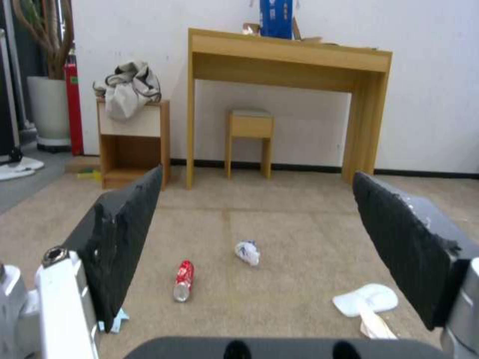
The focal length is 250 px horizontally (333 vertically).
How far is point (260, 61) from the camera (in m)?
1.92
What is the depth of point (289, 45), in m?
1.63
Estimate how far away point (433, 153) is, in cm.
236.5
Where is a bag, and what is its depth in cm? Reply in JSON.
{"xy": [133, 86], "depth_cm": 150.5}
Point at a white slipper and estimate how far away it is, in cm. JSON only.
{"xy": [379, 297], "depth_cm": 93.9}
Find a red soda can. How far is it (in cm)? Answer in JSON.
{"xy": [183, 283], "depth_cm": 87.6}
